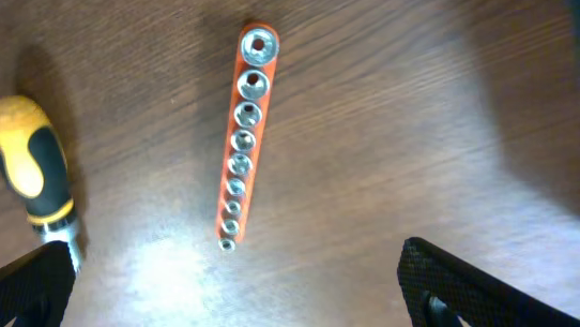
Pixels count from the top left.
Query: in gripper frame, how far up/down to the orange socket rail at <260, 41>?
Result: 0.043 m up
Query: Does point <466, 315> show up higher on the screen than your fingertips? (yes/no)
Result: no
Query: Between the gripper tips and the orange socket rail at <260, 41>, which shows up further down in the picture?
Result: the gripper tips
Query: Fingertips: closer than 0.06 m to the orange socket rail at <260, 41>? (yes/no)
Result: no
